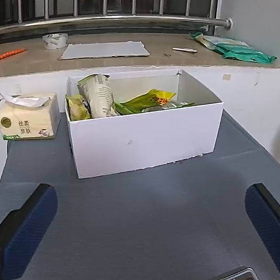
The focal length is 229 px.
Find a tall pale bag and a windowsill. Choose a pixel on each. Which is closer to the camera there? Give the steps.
Tall pale bag: at (97, 93), depth ~ 42.1 cm
Windowsill: at (101, 62), depth ~ 61.2 cm
Compare the depths: 42.1 < 61.2
Closer to the camera: tall pale bag
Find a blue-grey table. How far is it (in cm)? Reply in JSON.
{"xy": [141, 218], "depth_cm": 32.7}
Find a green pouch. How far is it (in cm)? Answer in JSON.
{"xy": [235, 47], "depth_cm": 77.4}
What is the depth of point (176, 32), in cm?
114.4
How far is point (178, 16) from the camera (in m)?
0.98
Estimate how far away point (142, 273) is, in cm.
24.5
